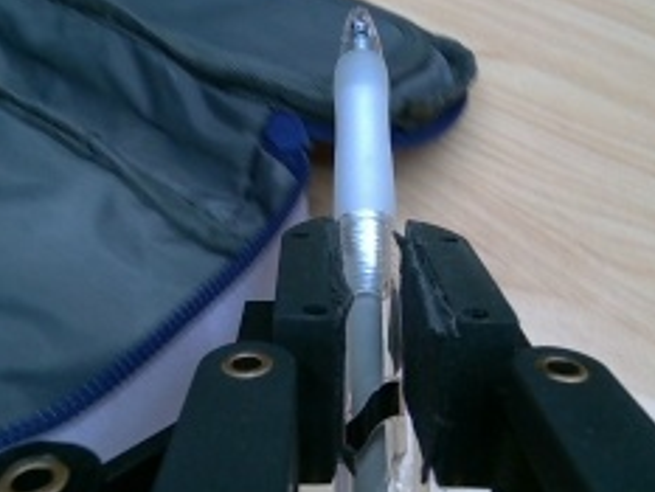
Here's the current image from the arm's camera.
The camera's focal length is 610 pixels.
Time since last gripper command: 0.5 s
Given the case at (7, 198) and the point at (546, 462), return the one farther from the camera.
Seen from the camera, of the case at (7, 198) and the point at (546, 462) the further one is the case at (7, 198).
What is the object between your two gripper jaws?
It is a pen with a clear barrel and a pale grip.
which one is more distant the point at (546, 170) or the point at (380, 425)
Of the point at (546, 170) and the point at (380, 425), the more distant from the viewpoint is the point at (546, 170).
From the camera's point of view, is the pen at (364, 111) or the point at (127, 293) farther away?
Of the point at (127, 293) and the pen at (364, 111), the one sitting further away is the point at (127, 293).
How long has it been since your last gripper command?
It has been 0.5 s since my last gripper command.
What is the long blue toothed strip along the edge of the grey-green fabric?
A zipper
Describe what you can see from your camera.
My black gripper jaws are on either side of a clear pen with a pale grip, which points away from me. To the left is a grey-green fabric item with a blue zipper, lying open. Beneath everything is a light surface with a wood grain.
